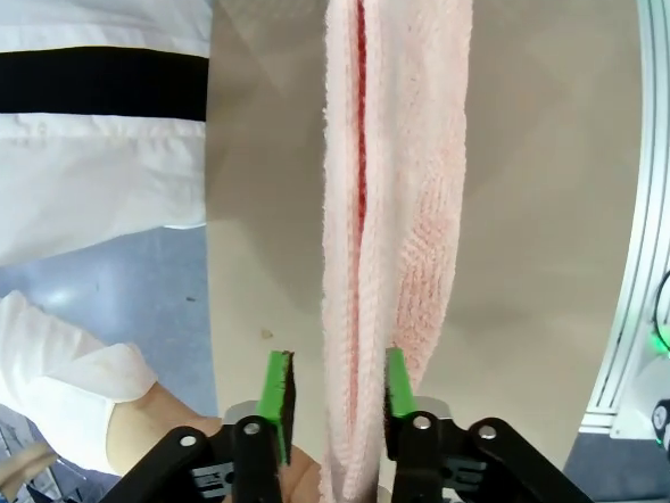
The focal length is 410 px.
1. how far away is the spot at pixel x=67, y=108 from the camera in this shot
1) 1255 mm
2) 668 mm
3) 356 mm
3
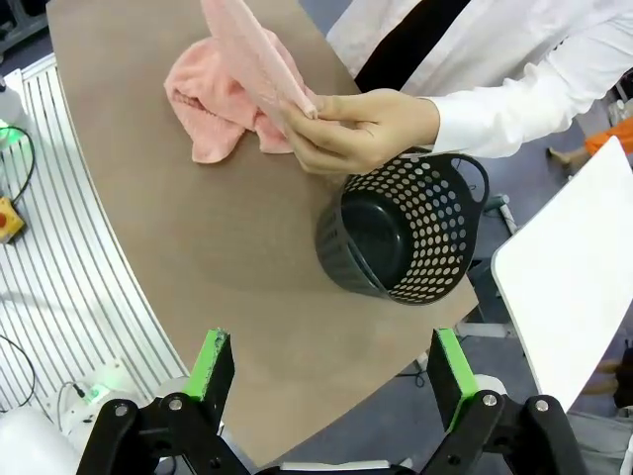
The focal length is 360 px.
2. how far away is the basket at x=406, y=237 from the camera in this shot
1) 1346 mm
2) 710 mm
2
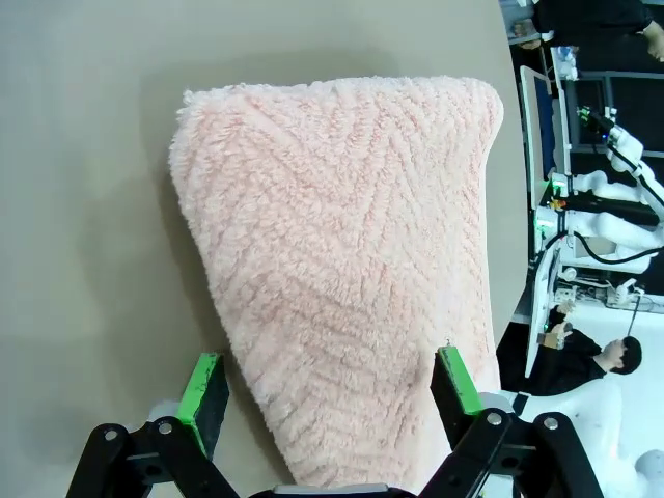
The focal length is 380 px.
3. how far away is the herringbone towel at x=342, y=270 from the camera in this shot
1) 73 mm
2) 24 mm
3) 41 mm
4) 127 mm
4
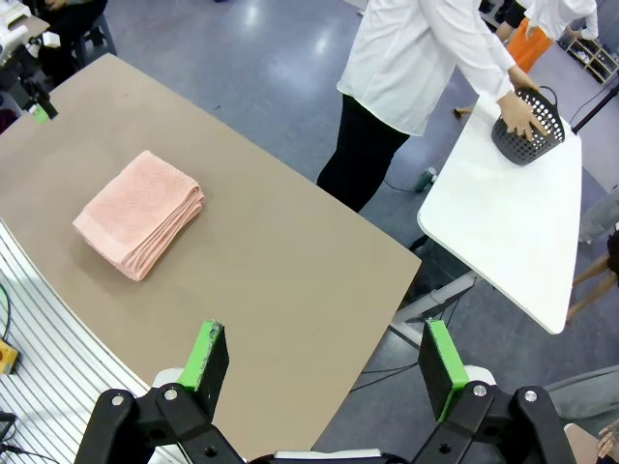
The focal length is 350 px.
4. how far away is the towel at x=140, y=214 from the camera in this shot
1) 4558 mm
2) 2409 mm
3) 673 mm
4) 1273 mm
3
